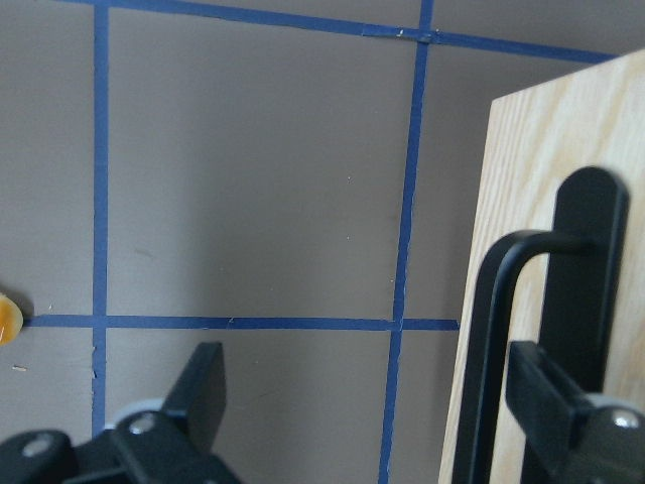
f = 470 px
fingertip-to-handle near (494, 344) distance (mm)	42
